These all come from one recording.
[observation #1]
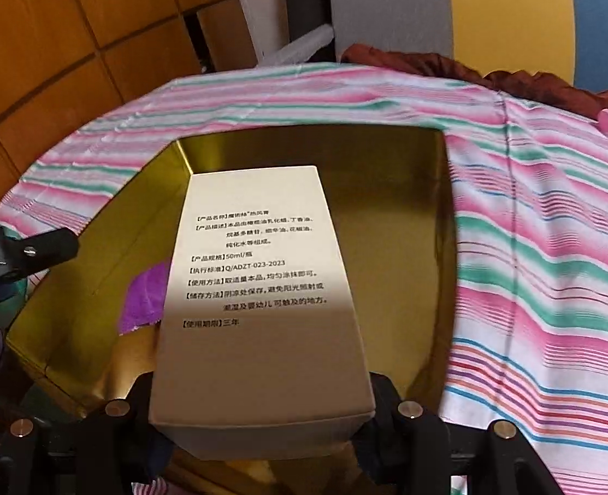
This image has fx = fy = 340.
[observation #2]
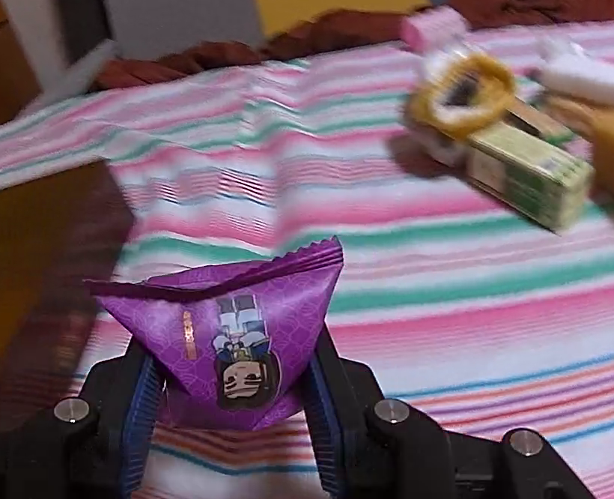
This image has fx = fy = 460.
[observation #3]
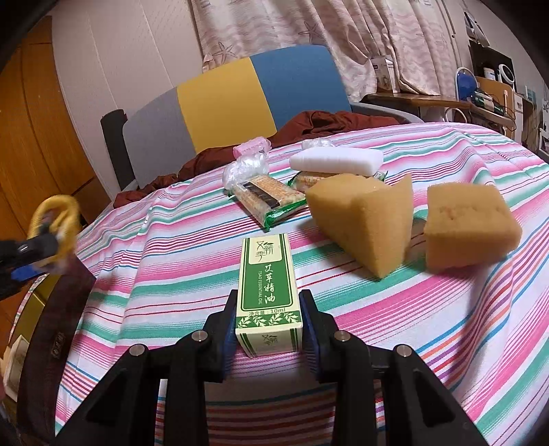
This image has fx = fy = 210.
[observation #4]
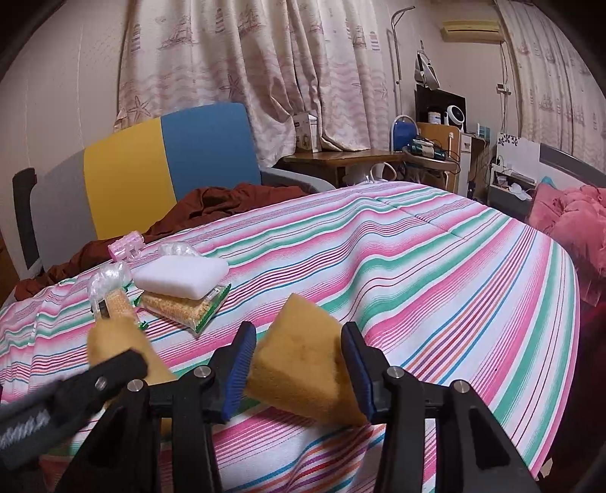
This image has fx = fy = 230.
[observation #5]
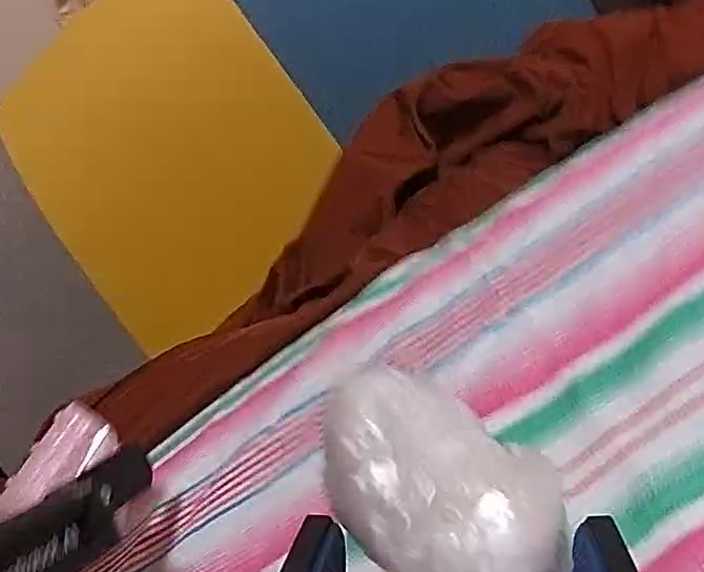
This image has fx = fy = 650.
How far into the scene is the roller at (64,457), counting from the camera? about 9.0 inches
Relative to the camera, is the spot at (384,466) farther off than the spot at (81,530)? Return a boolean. false
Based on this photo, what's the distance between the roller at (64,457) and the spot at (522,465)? about 7.4 inches
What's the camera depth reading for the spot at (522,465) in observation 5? about 4.6 inches
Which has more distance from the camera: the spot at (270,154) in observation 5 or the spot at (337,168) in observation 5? the spot at (270,154) in observation 5
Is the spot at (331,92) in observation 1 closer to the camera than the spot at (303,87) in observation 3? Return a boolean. true
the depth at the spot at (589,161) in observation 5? about 10.6 inches
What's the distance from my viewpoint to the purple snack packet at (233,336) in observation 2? about 3.8 inches
